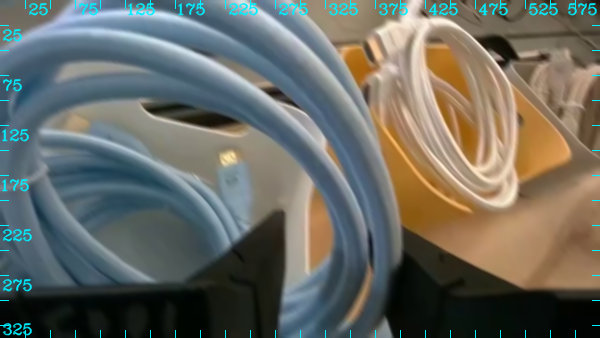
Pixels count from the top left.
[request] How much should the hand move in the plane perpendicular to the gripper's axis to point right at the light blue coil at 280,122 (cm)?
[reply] 1.5cm to the left and 4.2cm up.
